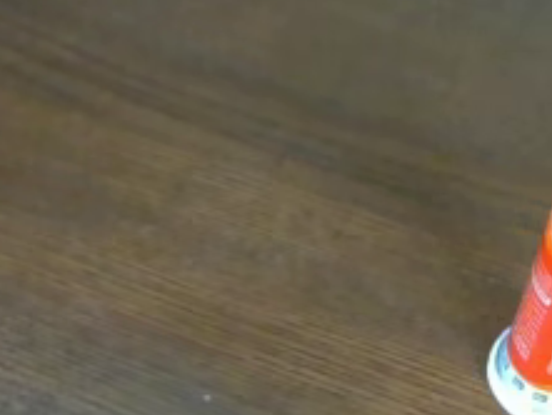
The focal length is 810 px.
What is the distance between the camera and the surface at (76,308)?

~252mm

please estimate depth for the surface at (348,43)

~330mm

Estimate the distance from the camera to the surface at (475,36).

~331mm

Given the surface at (56,291) and the surface at (56,21), return the one farther from the camera.

The surface at (56,21)

The surface at (68,6) is how far from the camera?

~349mm

I'd like the distance from the camera to the surface at (440,3).

~346mm

Estimate the real-world distance between the surface at (56,291) and the surface at (348,43).

~149mm

